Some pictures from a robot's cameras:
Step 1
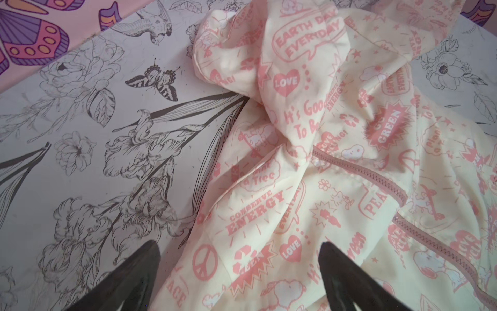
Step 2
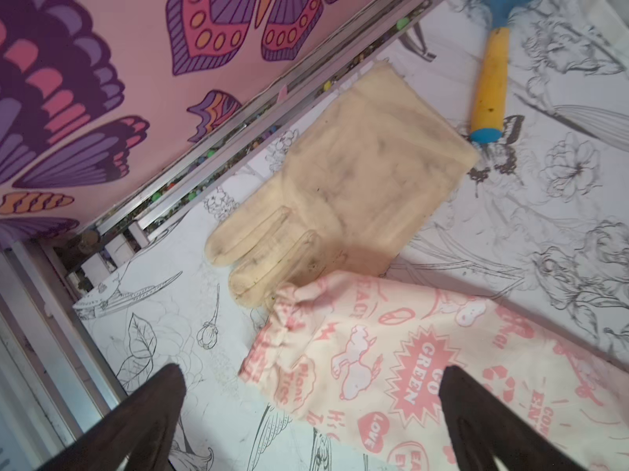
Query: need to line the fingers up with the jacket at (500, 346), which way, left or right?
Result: right
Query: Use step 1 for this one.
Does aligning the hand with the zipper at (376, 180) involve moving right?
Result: Yep.
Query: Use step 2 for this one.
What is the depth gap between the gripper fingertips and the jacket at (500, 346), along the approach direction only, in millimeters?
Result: 94
